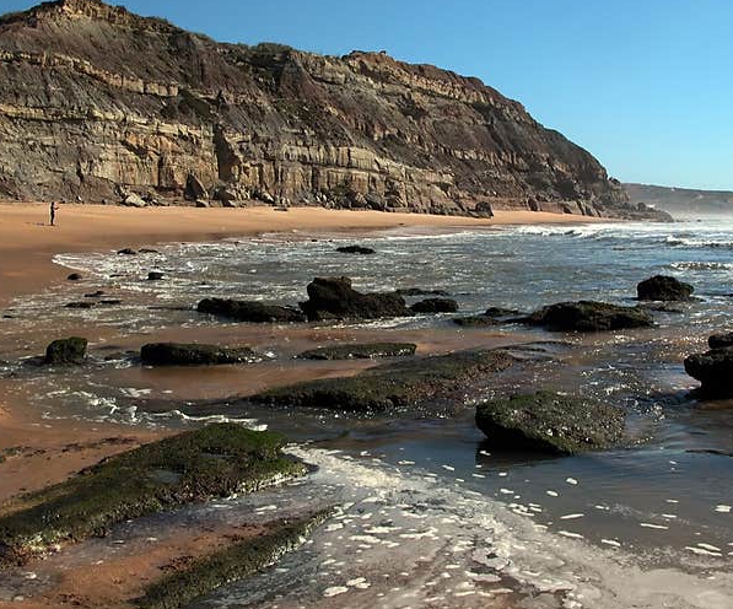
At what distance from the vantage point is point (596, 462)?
215 inches

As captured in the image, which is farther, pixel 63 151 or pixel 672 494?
pixel 63 151

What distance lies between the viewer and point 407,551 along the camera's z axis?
4.00m

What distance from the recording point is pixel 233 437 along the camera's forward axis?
5675 mm

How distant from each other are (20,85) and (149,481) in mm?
46656

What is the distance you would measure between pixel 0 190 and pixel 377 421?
38.2 meters

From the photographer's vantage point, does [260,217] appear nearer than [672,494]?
No

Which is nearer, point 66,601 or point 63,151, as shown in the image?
point 66,601

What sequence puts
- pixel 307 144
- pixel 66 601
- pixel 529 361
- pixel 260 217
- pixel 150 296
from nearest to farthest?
pixel 66 601, pixel 529 361, pixel 150 296, pixel 260 217, pixel 307 144

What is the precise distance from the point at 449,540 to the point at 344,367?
4.78 m

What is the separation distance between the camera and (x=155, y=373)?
853 centimetres

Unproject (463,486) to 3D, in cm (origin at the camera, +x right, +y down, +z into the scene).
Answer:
(62, 116, 501)

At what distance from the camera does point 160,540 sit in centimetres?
420

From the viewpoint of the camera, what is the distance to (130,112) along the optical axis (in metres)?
49.8

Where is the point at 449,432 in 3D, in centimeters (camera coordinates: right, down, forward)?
(67, 103, 632)

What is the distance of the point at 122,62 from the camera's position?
54784 millimetres

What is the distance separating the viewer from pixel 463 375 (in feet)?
26.7

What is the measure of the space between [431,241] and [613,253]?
30.7 feet

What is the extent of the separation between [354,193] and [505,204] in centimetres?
2254

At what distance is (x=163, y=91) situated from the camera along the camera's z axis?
2140 inches

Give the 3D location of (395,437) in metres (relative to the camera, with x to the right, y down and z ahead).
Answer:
(0.23, 1.05, 6.20)

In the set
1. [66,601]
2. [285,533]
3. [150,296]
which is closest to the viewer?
[66,601]

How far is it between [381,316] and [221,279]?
653cm
